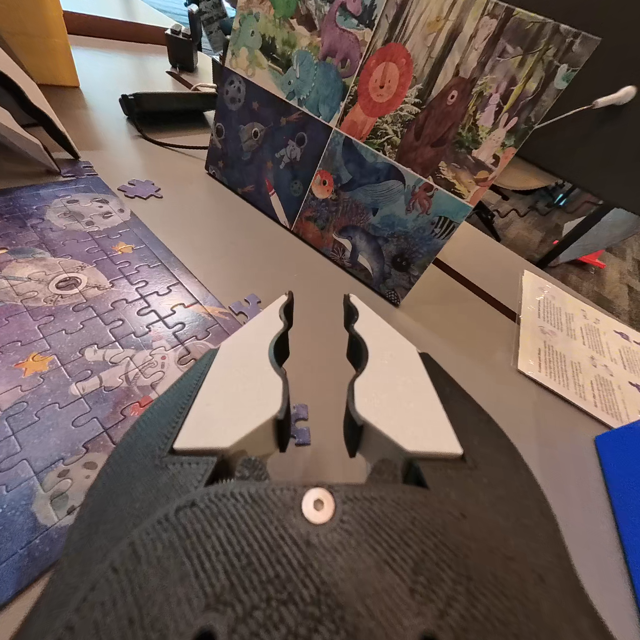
[INFO] the spot at pixel (x=344, y=391) depth (from camera): 20.9cm
[INFO] the spot at pixel (x=490, y=343) behind the spot at pixel (x=519, y=32) (depth): 10.7cm
[INFO] the spot at pixel (x=559, y=376) z distance from camera: 27.9cm
[INFO] nearest to cam (the spot at pixel (x=226, y=407)|the spot at pixel (x=564, y=343)): The spot at pixel (x=226, y=407)
[INFO] the spot at pixel (x=269, y=356) depth (from camera): 9.0cm
